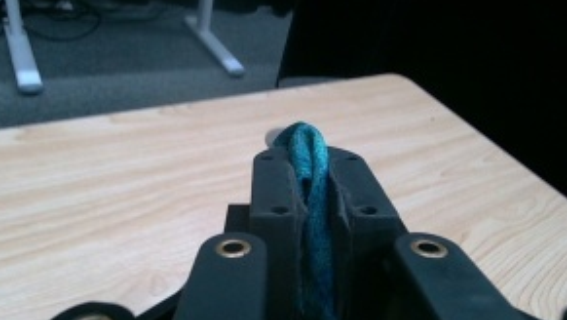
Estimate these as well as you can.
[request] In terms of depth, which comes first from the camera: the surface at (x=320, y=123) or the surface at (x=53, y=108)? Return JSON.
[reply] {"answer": "surface at (x=320, y=123)"}
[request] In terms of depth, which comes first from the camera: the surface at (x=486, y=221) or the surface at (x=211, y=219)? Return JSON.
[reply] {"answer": "surface at (x=211, y=219)"}
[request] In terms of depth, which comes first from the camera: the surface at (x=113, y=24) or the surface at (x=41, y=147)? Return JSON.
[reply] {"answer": "surface at (x=41, y=147)"}
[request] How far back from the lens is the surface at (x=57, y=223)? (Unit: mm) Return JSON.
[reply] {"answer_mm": 275}
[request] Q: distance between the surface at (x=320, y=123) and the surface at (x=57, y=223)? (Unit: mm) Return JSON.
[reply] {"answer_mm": 268}
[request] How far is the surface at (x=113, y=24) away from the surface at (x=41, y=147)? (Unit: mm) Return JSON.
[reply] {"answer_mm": 1629}
